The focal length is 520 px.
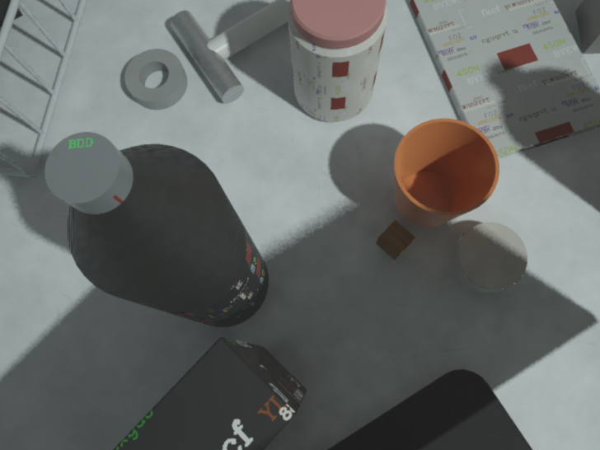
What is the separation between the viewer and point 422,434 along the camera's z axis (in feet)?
1.485

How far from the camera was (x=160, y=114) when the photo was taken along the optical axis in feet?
1.809

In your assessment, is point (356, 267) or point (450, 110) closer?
point (356, 267)

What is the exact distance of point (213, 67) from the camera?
1.750 feet

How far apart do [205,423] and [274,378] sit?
63 mm

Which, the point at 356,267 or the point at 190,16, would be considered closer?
the point at 356,267

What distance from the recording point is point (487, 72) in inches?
21.11

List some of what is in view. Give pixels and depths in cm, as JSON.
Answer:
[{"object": "jar", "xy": [335, 42], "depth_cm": 40.6}, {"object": "bottle", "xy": [157, 229], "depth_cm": 23.8}, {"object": "book", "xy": [510, 61], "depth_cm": 53.8}, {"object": "cup", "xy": [443, 171], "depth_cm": 50.8}]

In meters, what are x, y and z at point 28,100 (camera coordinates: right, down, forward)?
(-0.299, -0.137, 0.562)

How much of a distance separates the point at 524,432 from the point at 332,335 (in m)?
0.186

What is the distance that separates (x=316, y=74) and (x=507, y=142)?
0.680ft

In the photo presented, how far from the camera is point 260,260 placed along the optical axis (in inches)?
17.12

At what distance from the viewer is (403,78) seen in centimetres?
55.1

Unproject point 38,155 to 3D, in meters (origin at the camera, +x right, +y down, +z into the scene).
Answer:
(-0.275, -0.073, 0.537)

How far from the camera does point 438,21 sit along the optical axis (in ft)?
1.815

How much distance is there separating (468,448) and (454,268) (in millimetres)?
158

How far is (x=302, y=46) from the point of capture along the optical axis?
1.396 ft
